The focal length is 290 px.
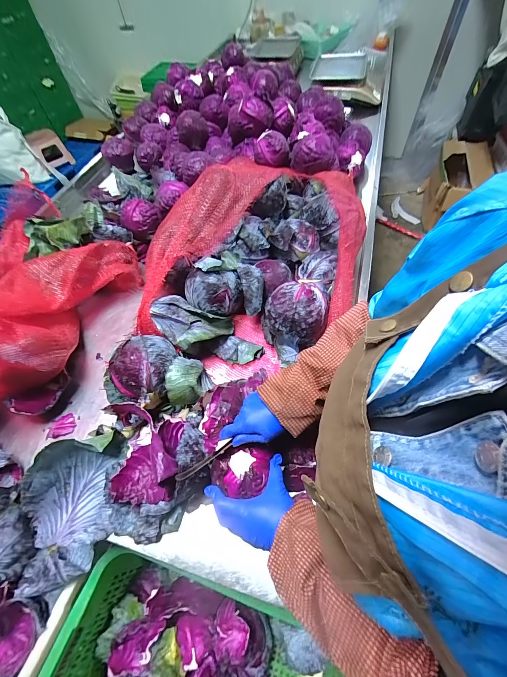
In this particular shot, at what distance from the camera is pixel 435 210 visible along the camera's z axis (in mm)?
1712

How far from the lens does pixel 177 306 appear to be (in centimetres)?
63.5

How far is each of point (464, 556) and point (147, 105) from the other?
163.8cm

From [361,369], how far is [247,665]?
890 millimetres

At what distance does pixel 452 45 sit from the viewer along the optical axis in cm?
174.4

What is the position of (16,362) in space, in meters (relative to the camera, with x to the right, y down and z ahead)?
(-0.444, 0.044, 0.543)

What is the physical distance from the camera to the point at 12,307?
0.556m

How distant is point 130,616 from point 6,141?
9.197 ft

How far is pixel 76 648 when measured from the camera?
1.927 ft

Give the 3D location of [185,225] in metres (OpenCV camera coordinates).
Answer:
(-0.157, -0.262, 0.673)

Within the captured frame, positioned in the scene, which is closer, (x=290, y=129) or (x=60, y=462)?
(x=60, y=462)

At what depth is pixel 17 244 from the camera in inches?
34.43

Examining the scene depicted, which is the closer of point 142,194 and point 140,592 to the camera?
point 140,592

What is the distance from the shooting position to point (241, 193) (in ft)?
2.287

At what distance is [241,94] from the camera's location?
3.357 feet

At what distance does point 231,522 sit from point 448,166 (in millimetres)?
2128

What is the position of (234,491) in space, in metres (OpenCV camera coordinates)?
(-0.028, 0.225, 0.425)

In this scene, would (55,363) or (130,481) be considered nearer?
(130,481)

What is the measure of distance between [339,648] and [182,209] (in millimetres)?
782

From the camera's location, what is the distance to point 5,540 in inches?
23.33

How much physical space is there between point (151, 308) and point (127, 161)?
0.835m

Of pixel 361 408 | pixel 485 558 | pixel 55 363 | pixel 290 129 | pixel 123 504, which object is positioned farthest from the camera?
pixel 290 129

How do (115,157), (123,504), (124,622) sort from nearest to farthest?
(123,504)
(124,622)
(115,157)
